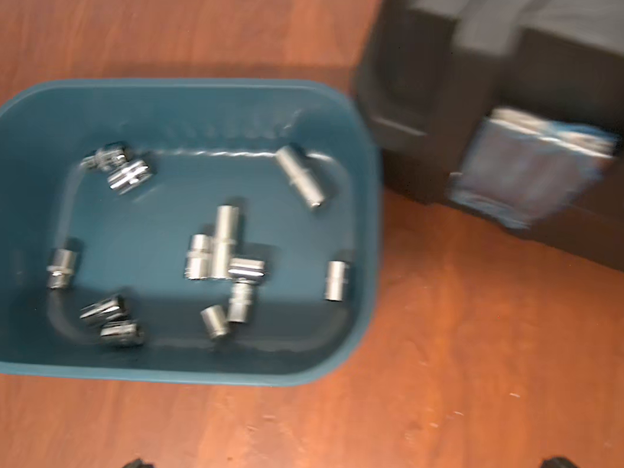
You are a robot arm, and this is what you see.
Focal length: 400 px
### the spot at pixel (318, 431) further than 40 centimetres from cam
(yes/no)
No.

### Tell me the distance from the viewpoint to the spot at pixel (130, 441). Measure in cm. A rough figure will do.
Estimated at 27 centimetres.

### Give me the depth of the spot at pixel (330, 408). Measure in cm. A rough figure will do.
It's 26 centimetres away.

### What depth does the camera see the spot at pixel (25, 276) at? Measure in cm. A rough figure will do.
Maybe 29 centimetres.

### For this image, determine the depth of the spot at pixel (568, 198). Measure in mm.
Close to 164 millimetres.

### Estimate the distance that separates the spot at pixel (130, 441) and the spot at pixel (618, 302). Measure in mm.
About 341 millimetres apart.

